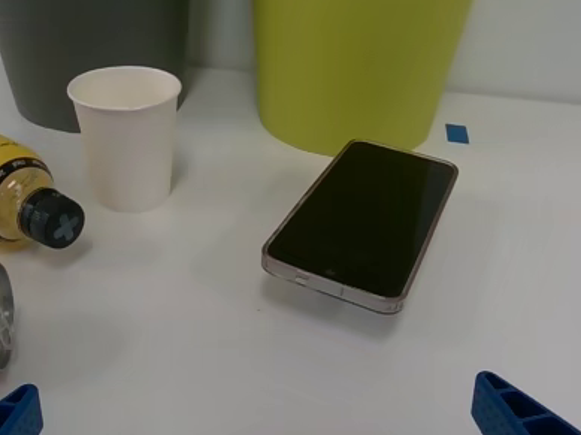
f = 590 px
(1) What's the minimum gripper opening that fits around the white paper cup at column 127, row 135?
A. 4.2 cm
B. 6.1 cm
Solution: B
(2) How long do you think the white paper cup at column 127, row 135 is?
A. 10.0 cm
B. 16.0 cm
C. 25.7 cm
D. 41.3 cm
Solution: A
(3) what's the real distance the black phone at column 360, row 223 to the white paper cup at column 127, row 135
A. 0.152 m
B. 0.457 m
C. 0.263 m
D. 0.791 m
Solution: A
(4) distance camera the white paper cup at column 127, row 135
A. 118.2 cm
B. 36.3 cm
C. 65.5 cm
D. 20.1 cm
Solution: B
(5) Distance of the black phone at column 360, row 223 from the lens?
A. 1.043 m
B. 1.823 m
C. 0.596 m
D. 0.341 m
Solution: D
